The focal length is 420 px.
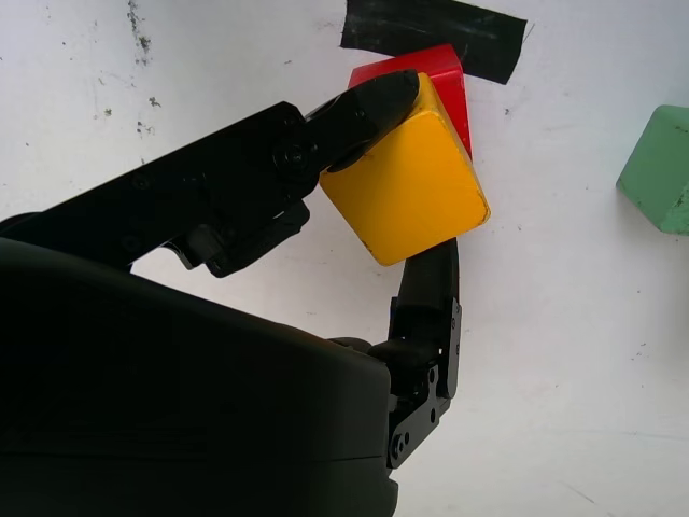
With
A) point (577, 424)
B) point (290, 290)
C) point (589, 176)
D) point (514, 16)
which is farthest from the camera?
point (577, 424)

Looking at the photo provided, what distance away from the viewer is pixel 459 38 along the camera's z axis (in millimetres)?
206

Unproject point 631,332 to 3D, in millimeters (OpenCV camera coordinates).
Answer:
(203, 53, 306)

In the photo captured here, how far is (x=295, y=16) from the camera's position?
206mm

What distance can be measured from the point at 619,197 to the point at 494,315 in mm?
112

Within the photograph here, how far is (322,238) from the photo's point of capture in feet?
0.932

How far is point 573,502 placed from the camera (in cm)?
44.7

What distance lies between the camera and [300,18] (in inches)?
8.14

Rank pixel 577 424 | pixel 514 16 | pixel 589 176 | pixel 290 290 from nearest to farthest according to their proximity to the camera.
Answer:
pixel 514 16 → pixel 589 176 → pixel 290 290 → pixel 577 424

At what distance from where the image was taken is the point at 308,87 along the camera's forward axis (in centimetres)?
22.6

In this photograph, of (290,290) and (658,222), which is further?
(290,290)

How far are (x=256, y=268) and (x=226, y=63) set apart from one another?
0.449ft

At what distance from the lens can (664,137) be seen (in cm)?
20.8

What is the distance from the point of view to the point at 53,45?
0.740 ft

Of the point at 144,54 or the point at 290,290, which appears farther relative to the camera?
the point at 290,290

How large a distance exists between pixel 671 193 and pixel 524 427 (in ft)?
0.845

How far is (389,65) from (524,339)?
22.5cm

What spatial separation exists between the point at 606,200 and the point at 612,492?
347 mm

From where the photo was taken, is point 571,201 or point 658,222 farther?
point 571,201

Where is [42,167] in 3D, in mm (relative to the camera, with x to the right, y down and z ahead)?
(-200, -59, 269)

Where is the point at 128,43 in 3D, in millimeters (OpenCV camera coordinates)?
(-119, -114, 221)

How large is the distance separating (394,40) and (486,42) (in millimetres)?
45

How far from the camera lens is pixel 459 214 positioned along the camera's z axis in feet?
0.462
